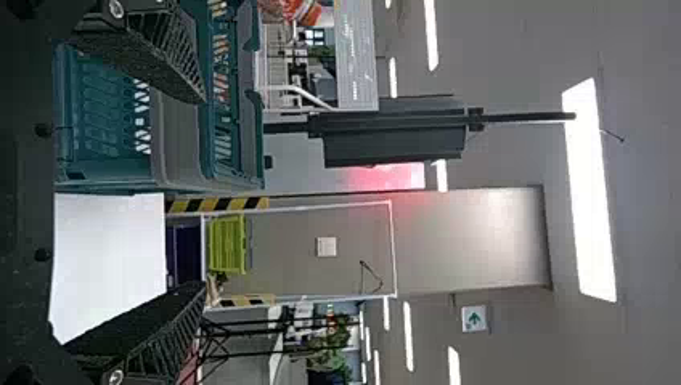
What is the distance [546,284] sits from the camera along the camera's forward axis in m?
2.380

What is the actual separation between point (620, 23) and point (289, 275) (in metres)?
2.354

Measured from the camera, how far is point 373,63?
5.632 feet

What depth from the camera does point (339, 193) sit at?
2.395 meters

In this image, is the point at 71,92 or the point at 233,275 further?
the point at 233,275

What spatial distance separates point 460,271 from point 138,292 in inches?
82.60

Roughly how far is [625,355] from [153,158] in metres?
2.388

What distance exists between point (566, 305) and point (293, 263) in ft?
5.895

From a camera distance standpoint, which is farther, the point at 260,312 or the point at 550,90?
the point at 260,312

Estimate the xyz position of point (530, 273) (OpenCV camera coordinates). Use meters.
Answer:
(1.271, 0.568, 2.382)

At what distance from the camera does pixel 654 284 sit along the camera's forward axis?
5.372 feet

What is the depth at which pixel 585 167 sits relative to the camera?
1.979 metres

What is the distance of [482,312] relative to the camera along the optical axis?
10.785 ft

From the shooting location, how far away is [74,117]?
339 mm

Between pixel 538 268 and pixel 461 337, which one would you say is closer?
pixel 538 268

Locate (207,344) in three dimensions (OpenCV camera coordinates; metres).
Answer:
(-1.159, 1.291, 2.917)

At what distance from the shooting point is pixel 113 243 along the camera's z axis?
1.929 feet

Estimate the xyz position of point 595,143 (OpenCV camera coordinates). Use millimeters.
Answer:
(1373, -262, 1903)

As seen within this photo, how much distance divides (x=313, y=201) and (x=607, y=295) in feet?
5.852

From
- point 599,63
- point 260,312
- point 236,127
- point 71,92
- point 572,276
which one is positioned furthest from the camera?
point 260,312

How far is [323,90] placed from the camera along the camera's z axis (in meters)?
9.000

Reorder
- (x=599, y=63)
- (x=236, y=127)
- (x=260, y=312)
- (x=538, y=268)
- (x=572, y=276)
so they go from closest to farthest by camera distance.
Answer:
(x=236, y=127)
(x=599, y=63)
(x=572, y=276)
(x=538, y=268)
(x=260, y=312)

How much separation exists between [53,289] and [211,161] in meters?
0.327
